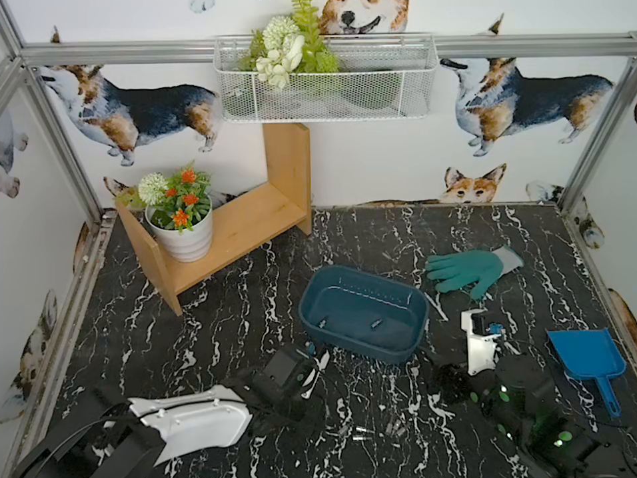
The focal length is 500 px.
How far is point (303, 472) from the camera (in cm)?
84.3
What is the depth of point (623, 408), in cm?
90.3
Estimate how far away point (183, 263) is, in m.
1.04
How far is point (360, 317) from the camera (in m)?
1.04
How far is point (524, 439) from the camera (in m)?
0.63
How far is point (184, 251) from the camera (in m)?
1.01
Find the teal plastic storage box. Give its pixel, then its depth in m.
(366, 315), 1.053 m
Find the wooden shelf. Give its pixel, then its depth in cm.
(244, 224), 113.8 cm
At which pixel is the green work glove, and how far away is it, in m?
(452, 272), 1.098 m
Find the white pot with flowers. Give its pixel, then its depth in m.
(178, 209), 0.941 m
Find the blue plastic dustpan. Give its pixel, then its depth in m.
(586, 354), 0.978 m
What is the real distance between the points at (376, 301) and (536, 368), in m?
0.46
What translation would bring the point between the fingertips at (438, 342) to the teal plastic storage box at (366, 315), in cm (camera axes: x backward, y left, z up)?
-21.9, 9.6, 1.8
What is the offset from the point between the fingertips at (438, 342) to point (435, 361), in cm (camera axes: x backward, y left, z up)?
9.4, 2.8, -1.2
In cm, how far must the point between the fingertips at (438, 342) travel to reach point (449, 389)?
10.8
